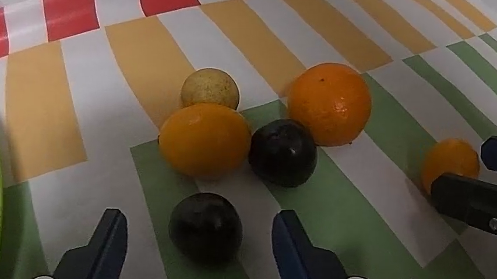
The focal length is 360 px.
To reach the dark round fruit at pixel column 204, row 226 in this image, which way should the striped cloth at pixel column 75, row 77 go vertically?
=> down
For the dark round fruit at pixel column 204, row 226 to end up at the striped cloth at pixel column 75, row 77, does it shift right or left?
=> left
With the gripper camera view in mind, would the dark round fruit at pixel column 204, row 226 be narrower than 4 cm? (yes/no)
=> Yes.
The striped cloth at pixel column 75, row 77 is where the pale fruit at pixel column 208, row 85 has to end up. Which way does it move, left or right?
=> left
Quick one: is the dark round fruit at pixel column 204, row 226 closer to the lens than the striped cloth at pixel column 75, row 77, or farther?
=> closer
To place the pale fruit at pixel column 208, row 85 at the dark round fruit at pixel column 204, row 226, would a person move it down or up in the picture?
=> down
